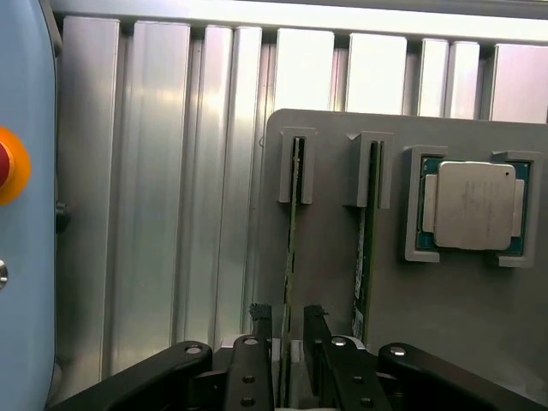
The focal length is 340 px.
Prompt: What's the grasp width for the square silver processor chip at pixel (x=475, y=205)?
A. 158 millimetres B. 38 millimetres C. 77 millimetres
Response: B

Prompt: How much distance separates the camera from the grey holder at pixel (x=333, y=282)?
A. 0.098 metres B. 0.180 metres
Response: B

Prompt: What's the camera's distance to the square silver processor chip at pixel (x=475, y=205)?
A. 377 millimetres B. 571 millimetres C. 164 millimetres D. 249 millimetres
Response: C

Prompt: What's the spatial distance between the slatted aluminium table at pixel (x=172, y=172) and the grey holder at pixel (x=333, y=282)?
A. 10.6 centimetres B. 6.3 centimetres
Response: A

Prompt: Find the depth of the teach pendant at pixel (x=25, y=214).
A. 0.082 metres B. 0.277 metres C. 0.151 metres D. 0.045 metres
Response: C

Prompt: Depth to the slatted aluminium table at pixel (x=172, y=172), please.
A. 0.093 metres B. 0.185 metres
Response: B

